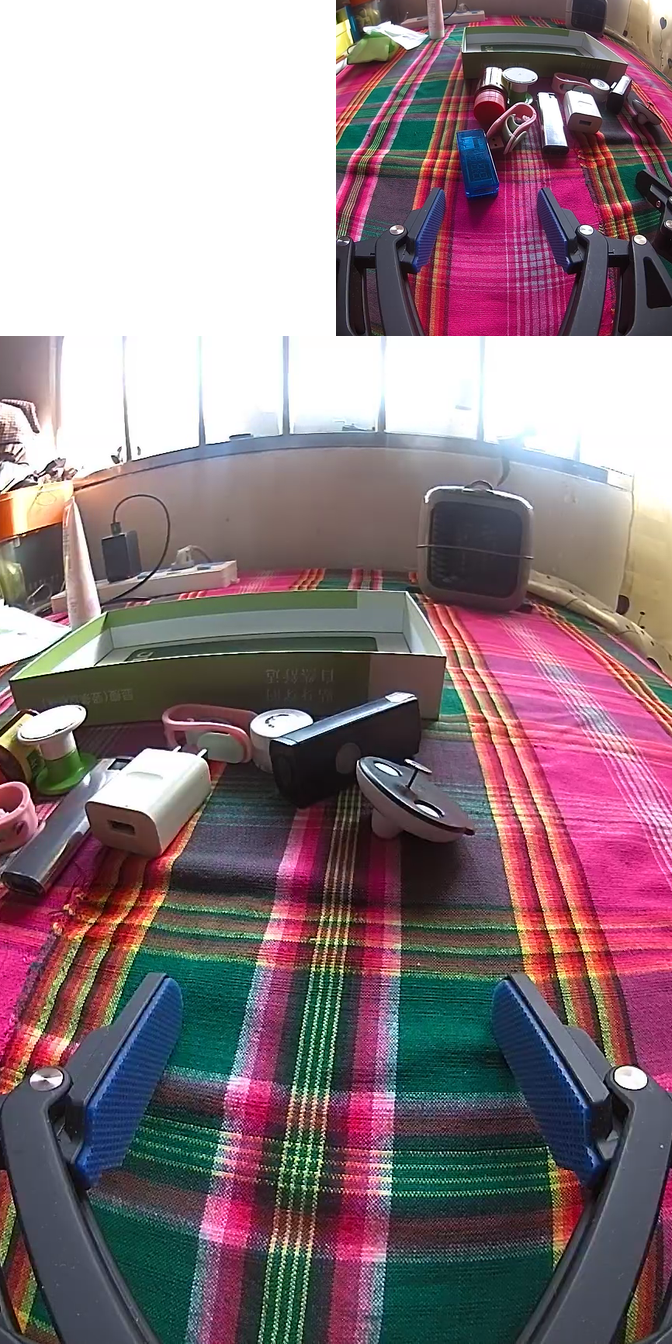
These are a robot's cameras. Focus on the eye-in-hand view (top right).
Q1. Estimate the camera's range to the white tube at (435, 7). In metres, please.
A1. 0.315 m.

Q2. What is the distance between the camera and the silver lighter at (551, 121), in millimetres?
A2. 164 mm.

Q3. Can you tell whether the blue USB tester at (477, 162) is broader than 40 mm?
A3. No.

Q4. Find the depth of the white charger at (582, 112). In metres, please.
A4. 0.156 m.

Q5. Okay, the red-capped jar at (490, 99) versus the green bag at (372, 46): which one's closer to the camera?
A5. The red-capped jar.

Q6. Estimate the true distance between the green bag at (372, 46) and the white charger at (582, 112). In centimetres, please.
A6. 34.9 cm.

